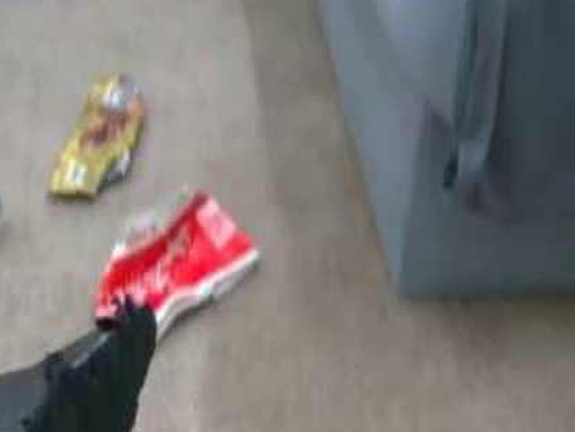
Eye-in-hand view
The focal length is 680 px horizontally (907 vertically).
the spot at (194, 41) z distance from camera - 105 centimeters
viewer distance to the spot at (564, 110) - 53 centimeters
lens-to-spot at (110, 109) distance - 89 centimeters
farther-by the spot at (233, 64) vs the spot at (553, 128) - 48 centimeters
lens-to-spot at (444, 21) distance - 53 centimeters
